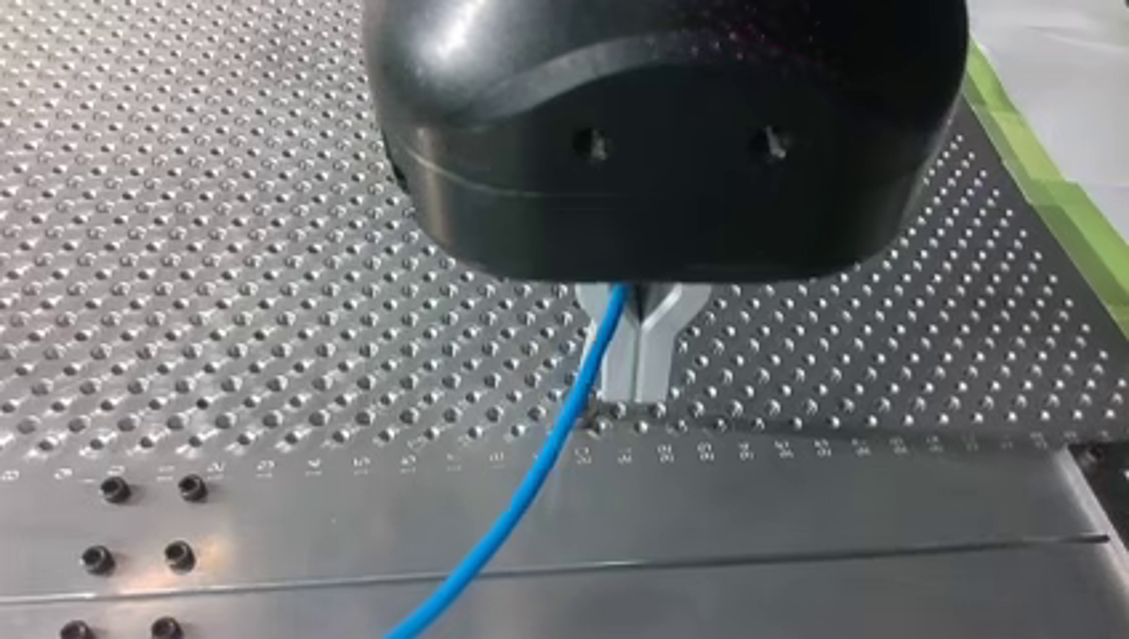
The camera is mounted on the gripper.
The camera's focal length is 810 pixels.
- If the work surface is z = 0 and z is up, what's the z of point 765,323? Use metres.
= 0.000
